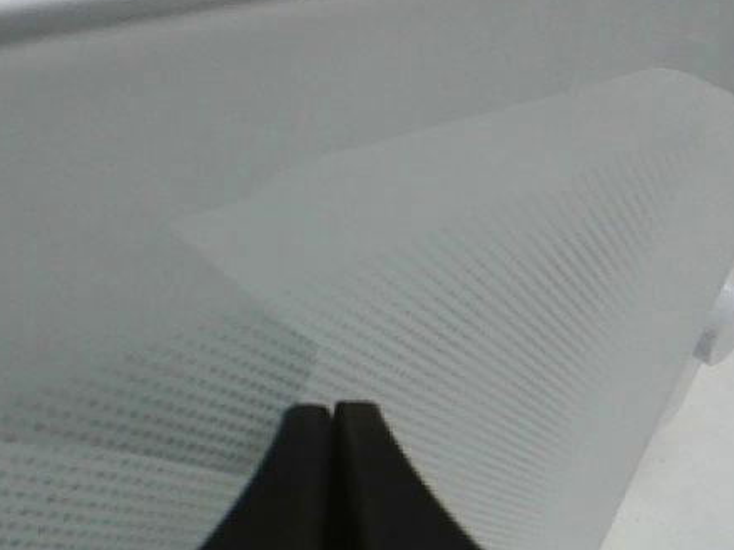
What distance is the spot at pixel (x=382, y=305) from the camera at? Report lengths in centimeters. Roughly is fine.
approx. 12 centimeters
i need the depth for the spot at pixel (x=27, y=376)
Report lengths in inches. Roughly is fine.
approx. 3 inches
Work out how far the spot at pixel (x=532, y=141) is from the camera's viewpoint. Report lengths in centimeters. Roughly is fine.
approx. 13 centimeters
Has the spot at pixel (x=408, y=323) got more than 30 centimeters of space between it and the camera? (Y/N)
N
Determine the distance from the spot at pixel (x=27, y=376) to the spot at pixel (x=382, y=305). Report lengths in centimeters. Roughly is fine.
approx. 5 centimeters
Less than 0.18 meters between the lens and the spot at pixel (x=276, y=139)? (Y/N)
Y
